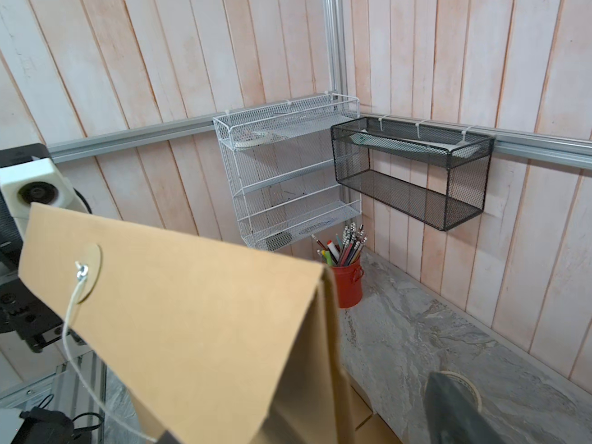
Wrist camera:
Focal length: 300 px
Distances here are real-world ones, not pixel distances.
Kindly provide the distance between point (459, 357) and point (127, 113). approximately 81.1 centimeters
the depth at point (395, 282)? approximately 77.4 centimeters
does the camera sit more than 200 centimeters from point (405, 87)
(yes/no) no
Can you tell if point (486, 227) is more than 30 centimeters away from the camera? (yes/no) yes
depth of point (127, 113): approximately 66.7 centimeters
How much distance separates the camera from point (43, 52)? approximately 59.1 centimeters
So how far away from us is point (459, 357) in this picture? approximately 55.7 centimeters
